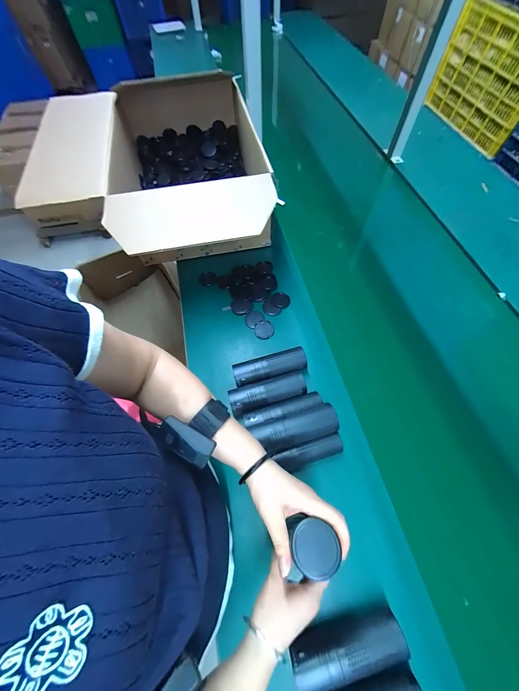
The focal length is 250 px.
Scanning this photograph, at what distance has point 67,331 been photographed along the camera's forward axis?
207 mm

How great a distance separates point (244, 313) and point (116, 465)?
53.7 cm

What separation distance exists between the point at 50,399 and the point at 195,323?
515 mm

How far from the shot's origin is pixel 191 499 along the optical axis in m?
0.286

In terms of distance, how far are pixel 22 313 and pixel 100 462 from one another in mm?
117

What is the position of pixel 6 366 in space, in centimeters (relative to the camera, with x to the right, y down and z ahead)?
(-14.7, 1.2, 14.8)

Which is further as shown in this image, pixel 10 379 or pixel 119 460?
pixel 119 460

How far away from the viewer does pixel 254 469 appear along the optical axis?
321 millimetres

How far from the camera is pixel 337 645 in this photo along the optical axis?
1.195ft

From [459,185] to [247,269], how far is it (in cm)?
92.2

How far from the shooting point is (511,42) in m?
1.263

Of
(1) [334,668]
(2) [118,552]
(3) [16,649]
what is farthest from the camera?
(1) [334,668]

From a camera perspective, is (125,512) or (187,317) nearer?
(125,512)

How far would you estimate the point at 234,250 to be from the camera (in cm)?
76.8

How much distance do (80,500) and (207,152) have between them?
1.072m

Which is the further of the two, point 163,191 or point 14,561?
point 163,191

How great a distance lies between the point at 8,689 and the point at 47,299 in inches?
8.50

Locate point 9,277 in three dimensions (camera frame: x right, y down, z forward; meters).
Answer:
(-0.175, -0.048, 0.179)

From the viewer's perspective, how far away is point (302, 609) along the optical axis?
11.43 inches

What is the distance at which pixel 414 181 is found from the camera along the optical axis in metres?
1.018

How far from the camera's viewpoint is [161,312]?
1436mm

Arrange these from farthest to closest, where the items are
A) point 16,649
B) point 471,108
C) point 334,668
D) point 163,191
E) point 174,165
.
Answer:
point 471,108 → point 174,165 → point 163,191 → point 334,668 → point 16,649

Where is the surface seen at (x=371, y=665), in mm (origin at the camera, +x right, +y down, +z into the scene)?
(152, 434, 346)
